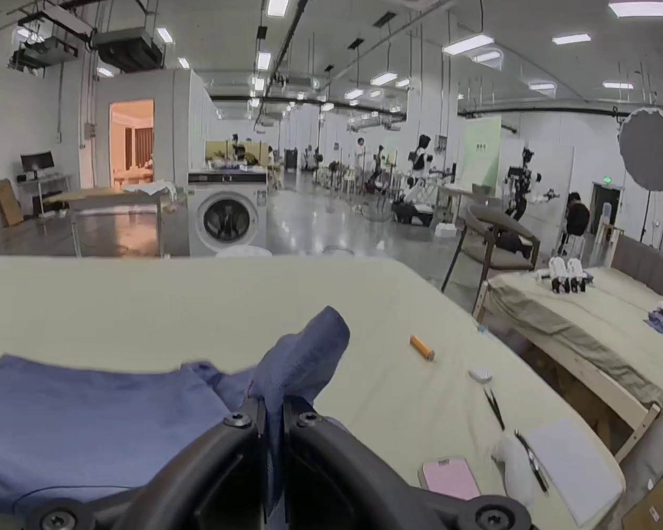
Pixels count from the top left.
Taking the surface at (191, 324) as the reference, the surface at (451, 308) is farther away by 0.25 m.
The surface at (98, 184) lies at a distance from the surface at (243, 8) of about 5.91 m.
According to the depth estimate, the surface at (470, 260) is 3.47 m from the camera.
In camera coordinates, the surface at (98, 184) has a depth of 5.43 m.
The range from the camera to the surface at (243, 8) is 5.74 m.
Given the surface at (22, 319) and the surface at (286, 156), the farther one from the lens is the surface at (286, 156).
